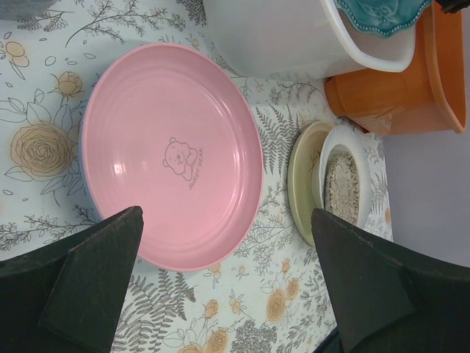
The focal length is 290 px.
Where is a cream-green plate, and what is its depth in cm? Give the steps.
Location: (309, 143)
Edge pixels: (300, 233), (314, 122)
Apparent size = √((314 - 300)² + (233 - 122)²) = 112 px
True size ≈ 17.2 cm
Depth = focal length × true size / apparent size = 290 × 17.2 / 112 = 44.5 cm
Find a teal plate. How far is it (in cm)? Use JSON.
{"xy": [379, 18], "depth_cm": 29.4}
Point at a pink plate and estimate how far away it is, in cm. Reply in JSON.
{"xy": [170, 147], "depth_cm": 26.5}
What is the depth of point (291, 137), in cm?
43.0
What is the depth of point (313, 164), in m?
0.453
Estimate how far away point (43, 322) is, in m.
0.072
